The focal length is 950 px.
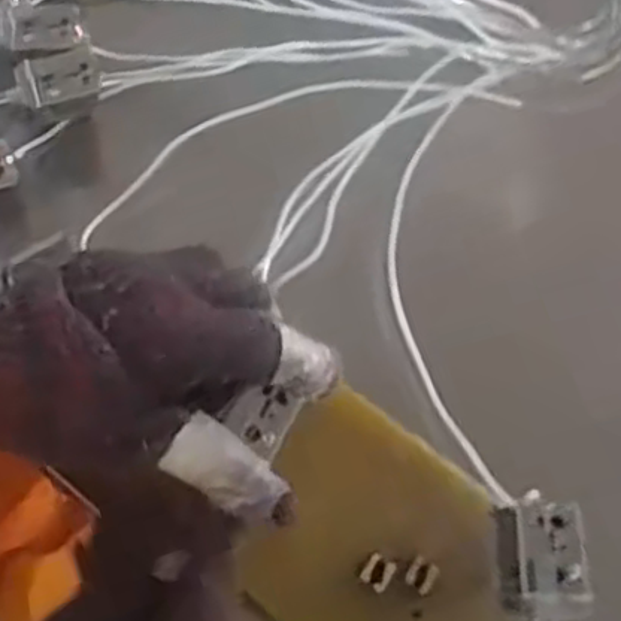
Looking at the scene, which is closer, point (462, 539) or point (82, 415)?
point (82, 415)

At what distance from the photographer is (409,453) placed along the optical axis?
16.76 inches

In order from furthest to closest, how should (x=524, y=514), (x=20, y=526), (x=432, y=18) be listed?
(x=20, y=526) > (x=432, y=18) > (x=524, y=514)

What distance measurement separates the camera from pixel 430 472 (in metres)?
0.424

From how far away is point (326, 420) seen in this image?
42.6 centimetres

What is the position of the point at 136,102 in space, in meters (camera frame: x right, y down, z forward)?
(-0.093, -0.112, 0.497)

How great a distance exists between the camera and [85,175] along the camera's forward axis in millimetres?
501

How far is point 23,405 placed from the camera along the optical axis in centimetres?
32.9

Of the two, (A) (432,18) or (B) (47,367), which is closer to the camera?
(B) (47,367)

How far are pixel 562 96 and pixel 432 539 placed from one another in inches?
8.07

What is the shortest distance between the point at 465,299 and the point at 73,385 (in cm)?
30.3

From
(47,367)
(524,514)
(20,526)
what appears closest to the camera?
(47,367)

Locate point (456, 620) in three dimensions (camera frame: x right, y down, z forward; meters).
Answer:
(0.055, 0.122, 0.409)

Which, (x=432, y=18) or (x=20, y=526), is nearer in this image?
(x=432, y=18)

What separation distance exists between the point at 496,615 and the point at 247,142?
254mm

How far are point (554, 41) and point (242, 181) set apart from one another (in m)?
0.167

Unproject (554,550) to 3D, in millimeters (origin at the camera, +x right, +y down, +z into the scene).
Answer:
(84, 84, 372)

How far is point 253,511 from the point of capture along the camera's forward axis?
1.139 ft

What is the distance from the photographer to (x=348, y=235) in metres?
0.514

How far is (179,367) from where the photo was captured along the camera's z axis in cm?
33.8

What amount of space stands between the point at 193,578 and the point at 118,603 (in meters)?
0.028

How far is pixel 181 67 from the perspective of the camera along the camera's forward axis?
497 mm
